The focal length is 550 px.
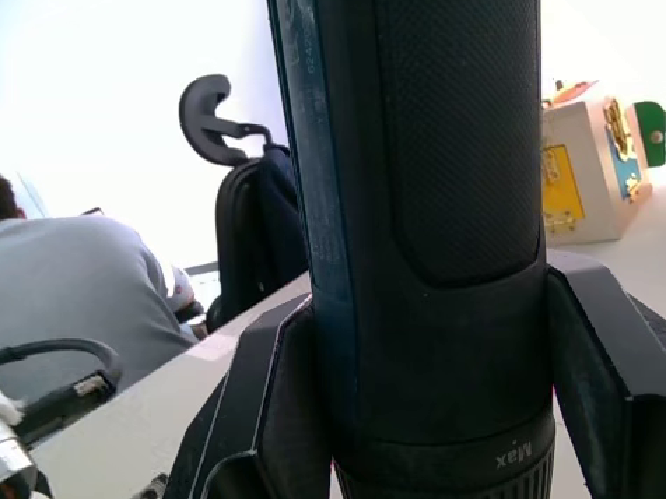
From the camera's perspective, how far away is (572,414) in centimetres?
7.1

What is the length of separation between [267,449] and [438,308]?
2.8 cm

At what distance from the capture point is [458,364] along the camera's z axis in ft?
0.239

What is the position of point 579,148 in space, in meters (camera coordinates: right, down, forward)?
(0.231, -0.094, 0.498)

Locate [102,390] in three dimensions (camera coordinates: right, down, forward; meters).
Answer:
(-0.071, 0.044, 0.172)

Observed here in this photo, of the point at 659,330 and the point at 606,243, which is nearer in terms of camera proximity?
the point at 659,330

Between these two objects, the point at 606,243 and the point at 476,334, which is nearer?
the point at 476,334

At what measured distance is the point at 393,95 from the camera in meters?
0.064

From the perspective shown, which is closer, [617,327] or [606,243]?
[617,327]

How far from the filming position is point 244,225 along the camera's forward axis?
3.157 ft

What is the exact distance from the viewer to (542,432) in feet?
0.270

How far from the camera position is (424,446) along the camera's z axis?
7.7 cm

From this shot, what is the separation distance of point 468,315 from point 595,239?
512 millimetres

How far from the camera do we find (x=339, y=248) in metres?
0.073

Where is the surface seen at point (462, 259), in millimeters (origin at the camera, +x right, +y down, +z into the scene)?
(17, 1, 70)

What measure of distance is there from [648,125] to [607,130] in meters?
0.112

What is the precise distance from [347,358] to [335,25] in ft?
0.142

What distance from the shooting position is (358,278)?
72mm

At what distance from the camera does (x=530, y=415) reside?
7.9 cm
